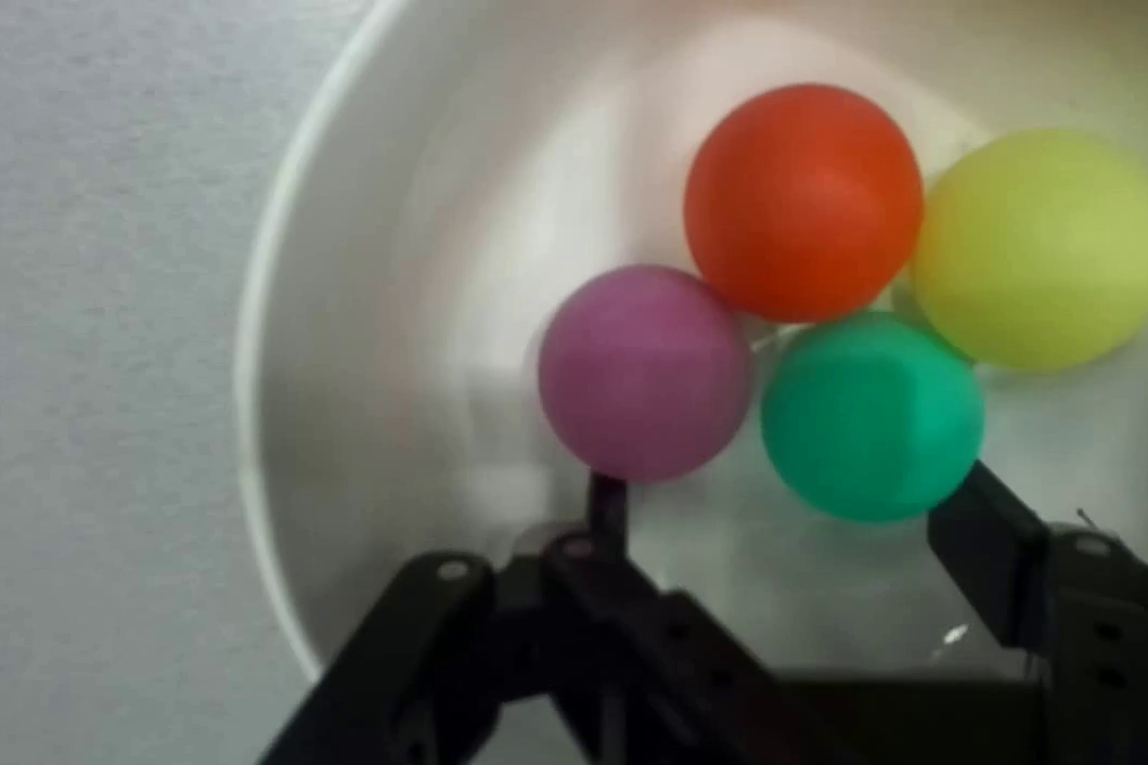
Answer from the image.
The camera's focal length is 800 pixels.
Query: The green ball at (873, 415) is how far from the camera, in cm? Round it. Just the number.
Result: 13
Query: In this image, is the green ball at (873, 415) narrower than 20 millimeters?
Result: No.
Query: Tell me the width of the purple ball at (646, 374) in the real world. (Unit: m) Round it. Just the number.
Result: 0.04
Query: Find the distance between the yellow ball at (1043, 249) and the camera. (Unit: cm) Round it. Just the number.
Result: 12
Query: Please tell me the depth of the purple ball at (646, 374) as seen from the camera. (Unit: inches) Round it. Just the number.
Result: 5
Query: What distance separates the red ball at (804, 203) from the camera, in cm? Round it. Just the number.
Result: 12
